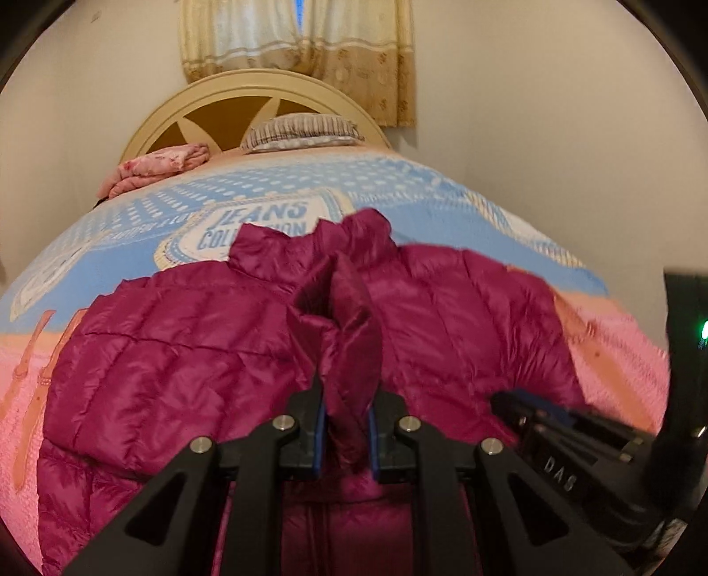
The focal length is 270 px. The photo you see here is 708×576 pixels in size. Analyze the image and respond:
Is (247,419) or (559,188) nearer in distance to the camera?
(247,419)

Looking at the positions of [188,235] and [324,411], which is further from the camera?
[188,235]

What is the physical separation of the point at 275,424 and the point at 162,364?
0.141m

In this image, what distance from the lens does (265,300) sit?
0.758ft

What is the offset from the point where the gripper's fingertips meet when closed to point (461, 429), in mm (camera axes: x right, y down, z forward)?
(68, 39, 5)

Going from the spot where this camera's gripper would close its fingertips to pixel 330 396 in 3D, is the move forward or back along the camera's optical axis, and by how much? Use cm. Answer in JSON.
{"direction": "back", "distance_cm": 4.6}

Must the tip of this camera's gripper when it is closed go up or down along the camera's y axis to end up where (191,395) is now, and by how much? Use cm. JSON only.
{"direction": "down", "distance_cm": 2.4}

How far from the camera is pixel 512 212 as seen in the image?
1.322 meters

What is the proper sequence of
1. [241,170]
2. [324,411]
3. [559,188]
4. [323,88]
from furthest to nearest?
[323,88] → [559,188] → [241,170] → [324,411]

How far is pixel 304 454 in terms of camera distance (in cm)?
6.3

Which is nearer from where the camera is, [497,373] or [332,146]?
[497,373]

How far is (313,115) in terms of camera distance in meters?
1.168

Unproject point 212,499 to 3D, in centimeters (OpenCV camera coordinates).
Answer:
(-3.3, 4.9, 4.8)

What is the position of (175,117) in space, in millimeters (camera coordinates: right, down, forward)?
(-1026, -1110, 1099)

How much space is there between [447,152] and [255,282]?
187.9cm

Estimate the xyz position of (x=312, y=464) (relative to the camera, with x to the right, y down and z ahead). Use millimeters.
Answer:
(-9, 41, 60)

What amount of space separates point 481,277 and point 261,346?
0.674ft

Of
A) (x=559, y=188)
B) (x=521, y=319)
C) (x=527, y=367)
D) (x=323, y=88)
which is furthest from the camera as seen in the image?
(x=323, y=88)

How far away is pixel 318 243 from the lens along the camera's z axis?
24.6 centimetres

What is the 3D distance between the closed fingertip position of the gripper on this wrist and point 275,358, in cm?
6.3

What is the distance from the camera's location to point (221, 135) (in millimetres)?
1254

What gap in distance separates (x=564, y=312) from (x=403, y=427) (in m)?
0.273

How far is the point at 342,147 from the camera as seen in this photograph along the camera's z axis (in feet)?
3.599

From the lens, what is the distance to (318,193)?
0.515 m

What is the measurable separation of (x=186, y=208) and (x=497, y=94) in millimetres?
1723

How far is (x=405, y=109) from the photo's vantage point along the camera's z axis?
4.395ft

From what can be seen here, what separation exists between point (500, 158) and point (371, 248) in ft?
5.200
